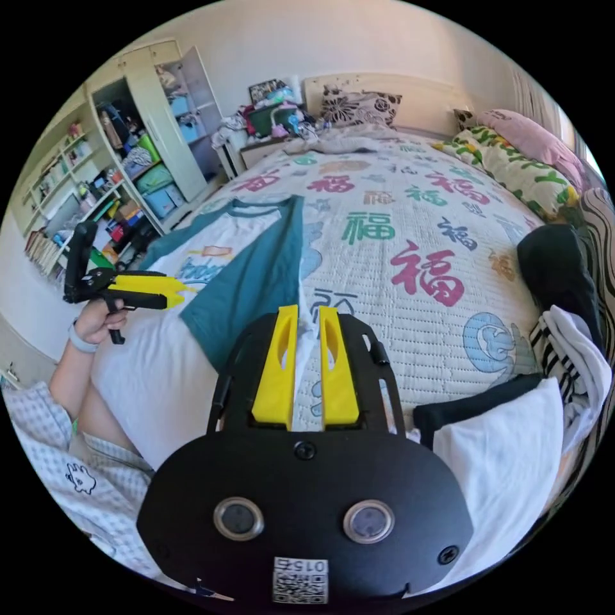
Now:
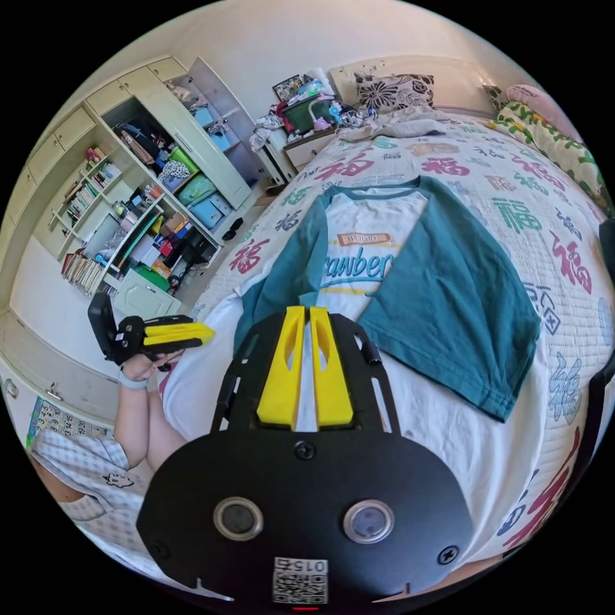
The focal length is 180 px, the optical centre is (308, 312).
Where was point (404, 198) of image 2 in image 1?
[264, 217]
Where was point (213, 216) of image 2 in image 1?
[165, 206]
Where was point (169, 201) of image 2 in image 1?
[127, 187]
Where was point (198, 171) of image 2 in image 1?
[159, 160]
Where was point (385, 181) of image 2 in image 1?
[268, 199]
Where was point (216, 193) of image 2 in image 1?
[172, 184]
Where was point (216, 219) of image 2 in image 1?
[168, 209]
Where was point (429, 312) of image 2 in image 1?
[221, 308]
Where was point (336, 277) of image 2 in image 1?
[188, 279]
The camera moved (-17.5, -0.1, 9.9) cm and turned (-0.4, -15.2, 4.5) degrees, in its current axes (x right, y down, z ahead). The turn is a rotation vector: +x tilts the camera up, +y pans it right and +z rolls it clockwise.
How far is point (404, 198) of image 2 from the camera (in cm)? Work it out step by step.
Same point in image 1: (264, 217)
Lens distortion: too large to triangulate
Estimated depth ≈ 24.2 cm
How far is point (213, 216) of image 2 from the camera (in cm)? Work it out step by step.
Same point in image 1: (165, 206)
Lens distortion: too large to triangulate
Estimated depth ≈ 161.8 cm
